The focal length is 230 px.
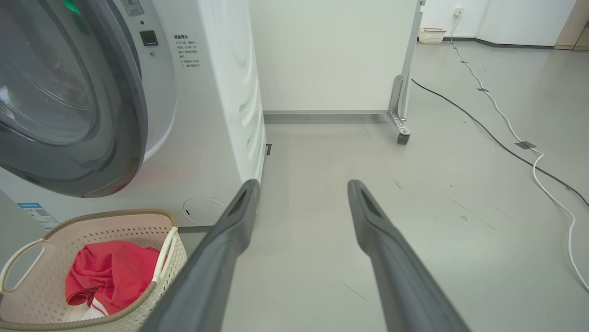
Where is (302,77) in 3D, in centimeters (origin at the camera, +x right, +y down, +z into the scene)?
(3.5, -41.8, 90.6)

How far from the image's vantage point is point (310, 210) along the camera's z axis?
2.205 ft

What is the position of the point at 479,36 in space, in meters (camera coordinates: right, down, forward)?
(2.089, -1.626, 2.433)

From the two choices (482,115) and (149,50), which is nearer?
(149,50)

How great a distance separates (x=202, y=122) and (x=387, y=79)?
80.3cm

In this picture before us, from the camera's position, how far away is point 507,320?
0.425 metres

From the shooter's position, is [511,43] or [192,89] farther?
[511,43]

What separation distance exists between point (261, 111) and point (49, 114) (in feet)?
1.836

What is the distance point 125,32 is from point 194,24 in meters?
0.112

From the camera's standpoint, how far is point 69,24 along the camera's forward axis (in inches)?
9.69

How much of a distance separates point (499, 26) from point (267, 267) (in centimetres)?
330.7

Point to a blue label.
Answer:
(34, 212)

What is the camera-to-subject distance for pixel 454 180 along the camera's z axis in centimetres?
75.6

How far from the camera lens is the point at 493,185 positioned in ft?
2.385

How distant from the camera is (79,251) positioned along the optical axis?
45.8cm

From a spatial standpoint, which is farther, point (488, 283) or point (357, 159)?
point (357, 159)

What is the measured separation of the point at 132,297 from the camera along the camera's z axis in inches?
15.91

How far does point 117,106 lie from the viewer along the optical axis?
11.40 inches
